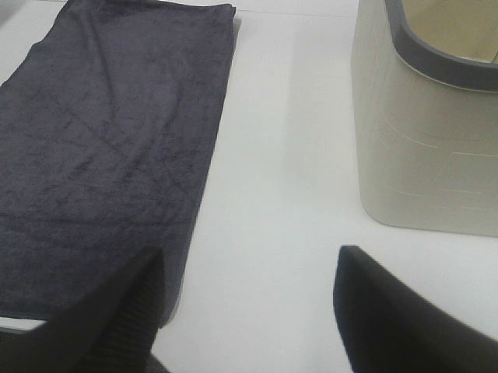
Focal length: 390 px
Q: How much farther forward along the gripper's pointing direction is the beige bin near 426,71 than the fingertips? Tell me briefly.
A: About 15.5 cm.
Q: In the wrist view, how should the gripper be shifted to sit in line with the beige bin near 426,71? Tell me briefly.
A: Shift 11.7 cm to the right and 4.3 cm up.
